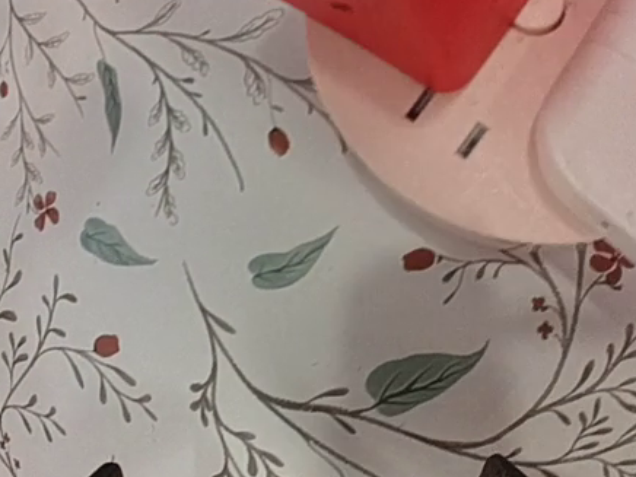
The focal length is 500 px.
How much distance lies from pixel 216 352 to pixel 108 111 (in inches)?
3.42

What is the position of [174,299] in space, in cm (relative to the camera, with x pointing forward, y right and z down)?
(14.1, -4.2, 1.8)

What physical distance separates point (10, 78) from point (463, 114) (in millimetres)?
177

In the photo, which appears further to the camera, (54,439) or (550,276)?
(54,439)

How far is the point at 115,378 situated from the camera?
0.479 ft

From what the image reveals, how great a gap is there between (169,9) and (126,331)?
106mm

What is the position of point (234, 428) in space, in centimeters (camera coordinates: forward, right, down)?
(13.4, -2.4, 5.4)

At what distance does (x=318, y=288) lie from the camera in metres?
0.129

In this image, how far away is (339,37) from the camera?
3.98 inches

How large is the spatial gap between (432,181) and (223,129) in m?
0.070

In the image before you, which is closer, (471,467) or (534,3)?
(534,3)

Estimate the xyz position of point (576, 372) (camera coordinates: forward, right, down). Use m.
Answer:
(0.109, 0.064, 0.033)

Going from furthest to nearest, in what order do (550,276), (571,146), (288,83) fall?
1. (288,83)
2. (550,276)
3. (571,146)

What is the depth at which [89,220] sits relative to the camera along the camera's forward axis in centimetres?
15.2

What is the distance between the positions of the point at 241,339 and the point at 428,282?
53mm

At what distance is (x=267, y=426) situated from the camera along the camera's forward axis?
131 mm

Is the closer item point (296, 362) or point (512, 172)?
point (512, 172)

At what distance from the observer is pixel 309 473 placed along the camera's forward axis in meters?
0.127

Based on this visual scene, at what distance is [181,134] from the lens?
0.472 feet

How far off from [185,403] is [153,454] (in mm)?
23

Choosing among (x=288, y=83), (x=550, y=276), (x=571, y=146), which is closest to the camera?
(x=571, y=146)

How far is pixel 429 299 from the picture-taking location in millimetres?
121

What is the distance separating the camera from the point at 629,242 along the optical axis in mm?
71
